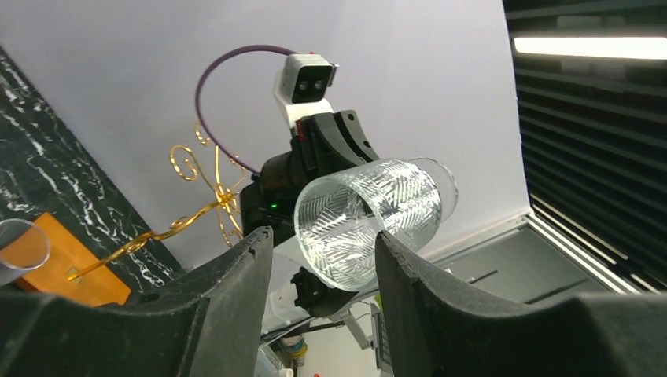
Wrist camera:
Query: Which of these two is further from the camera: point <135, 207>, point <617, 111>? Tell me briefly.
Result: Point <617, 111> is more distant.
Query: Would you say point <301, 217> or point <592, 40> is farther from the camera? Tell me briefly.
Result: It would be point <592, 40>.
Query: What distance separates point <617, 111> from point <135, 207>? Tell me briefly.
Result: That's roughly 2685 millimeters.
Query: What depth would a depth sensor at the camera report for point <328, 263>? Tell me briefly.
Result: It's 211 millimeters away.
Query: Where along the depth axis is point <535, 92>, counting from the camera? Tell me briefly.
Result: It's about 2722 millimeters away.
